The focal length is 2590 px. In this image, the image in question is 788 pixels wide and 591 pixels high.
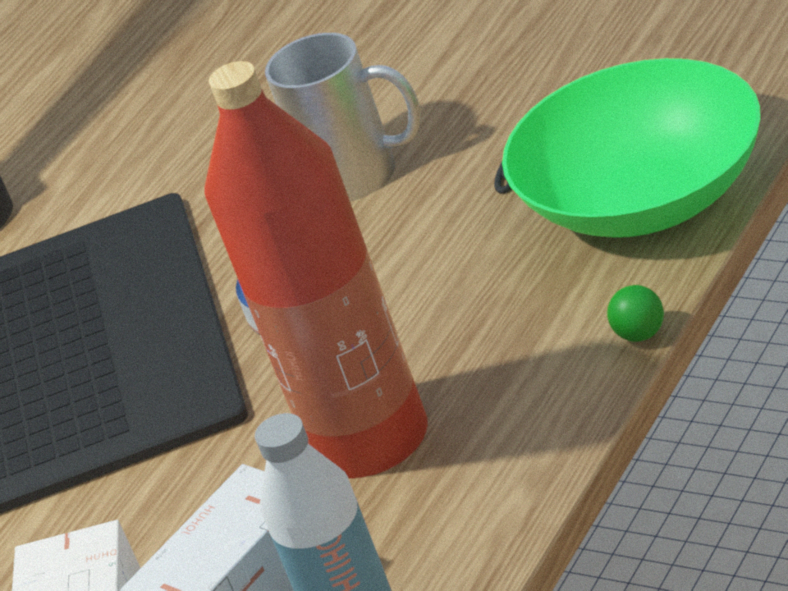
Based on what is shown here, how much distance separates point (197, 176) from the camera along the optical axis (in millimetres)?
2150

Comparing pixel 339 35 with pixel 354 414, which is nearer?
pixel 354 414

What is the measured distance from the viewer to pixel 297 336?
1717 mm

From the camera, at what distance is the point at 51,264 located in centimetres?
208.4

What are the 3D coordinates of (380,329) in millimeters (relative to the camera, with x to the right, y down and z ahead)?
(-9, 23, 1742)

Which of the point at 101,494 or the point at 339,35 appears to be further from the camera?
the point at 339,35

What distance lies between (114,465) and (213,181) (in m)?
0.288

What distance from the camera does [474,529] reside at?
1717mm

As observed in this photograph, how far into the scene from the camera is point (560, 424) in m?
1.776

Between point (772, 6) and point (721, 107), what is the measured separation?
0.604 ft

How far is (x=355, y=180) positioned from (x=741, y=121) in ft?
1.026

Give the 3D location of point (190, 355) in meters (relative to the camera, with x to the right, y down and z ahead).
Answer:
(-0.152, 0.044, 1.937)

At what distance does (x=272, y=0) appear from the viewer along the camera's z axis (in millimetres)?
2345

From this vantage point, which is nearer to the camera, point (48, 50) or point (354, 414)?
point (354, 414)

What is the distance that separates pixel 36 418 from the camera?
6.326 feet

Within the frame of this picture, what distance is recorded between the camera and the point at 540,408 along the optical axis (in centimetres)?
179.6

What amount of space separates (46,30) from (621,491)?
827 mm
